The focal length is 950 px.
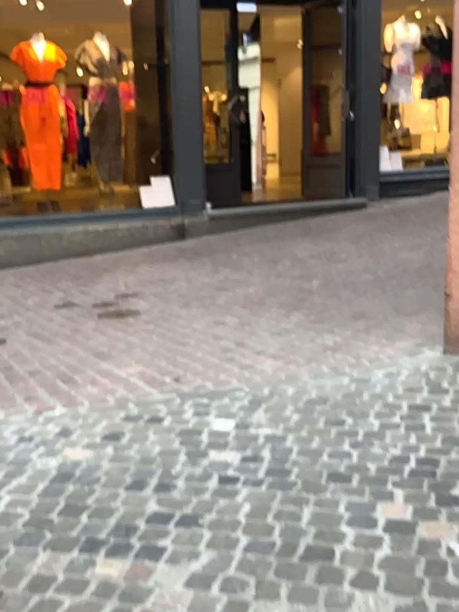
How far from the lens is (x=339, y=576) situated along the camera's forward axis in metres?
2.60

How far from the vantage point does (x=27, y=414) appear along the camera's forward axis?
3.93m

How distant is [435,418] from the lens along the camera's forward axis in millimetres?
3689

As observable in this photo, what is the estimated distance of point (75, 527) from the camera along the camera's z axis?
9.66 feet

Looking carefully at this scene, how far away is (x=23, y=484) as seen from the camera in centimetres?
326

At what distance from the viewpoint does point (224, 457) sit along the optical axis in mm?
3411

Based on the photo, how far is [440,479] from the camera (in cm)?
316

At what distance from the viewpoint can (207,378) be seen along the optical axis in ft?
14.1

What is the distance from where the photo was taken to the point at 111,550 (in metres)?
2.80
